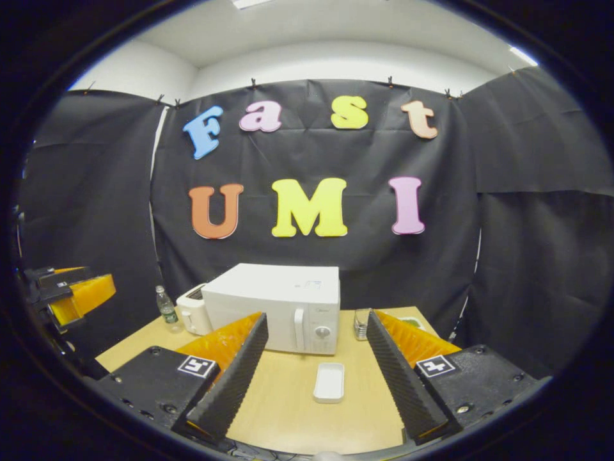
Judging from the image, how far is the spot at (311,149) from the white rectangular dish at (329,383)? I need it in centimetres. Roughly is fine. Around 104 cm
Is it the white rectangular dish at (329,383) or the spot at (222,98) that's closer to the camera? The white rectangular dish at (329,383)
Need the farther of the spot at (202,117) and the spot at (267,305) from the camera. The spot at (202,117)
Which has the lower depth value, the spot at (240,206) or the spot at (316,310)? The spot at (316,310)
